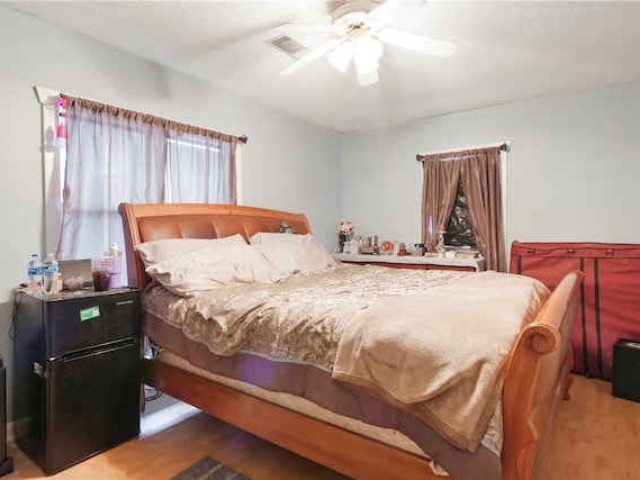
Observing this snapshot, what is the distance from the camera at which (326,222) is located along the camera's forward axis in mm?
4732

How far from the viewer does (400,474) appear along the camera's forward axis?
130cm

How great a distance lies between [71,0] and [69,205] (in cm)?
115

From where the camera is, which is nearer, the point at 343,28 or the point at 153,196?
the point at 343,28

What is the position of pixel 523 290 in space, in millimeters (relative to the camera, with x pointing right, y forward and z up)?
(1062, 1982, -265)

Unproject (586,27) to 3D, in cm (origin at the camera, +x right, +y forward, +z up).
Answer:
(167, 240, 134)

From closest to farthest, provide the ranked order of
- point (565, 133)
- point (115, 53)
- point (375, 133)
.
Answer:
1. point (115, 53)
2. point (565, 133)
3. point (375, 133)

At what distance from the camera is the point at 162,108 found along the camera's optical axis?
286 centimetres

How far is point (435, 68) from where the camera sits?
297 cm

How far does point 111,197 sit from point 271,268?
1.19 meters

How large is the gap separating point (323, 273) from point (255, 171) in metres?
1.40

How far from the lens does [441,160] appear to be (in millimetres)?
4223

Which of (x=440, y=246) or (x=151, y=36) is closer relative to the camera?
(x=151, y=36)

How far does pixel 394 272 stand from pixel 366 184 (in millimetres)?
2072

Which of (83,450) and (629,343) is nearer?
(83,450)

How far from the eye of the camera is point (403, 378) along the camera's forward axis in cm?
122

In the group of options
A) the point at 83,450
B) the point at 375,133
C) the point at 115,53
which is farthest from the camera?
the point at 375,133

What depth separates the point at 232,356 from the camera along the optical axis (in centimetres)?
175

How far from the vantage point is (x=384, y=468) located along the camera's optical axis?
4.39 feet

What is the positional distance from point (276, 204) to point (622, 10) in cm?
296

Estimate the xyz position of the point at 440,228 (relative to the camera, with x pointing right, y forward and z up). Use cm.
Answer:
(133, 417, 12)

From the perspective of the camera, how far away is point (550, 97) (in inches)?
144

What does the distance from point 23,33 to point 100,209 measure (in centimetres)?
109
